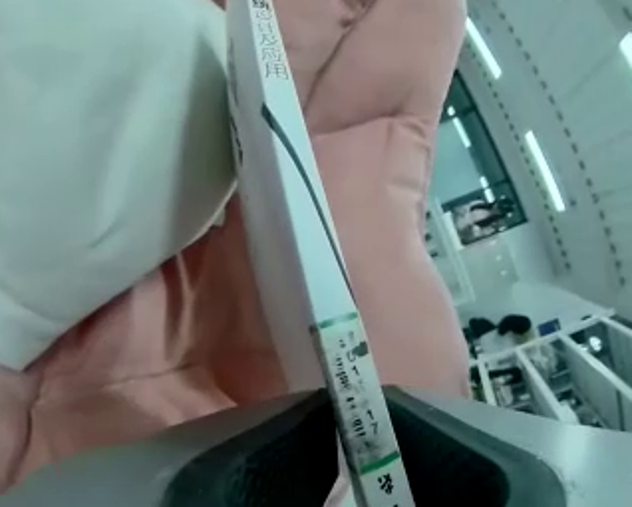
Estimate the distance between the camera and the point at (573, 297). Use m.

3.45 m

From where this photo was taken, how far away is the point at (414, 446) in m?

0.08 m

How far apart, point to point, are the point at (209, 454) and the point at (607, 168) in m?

3.79 m

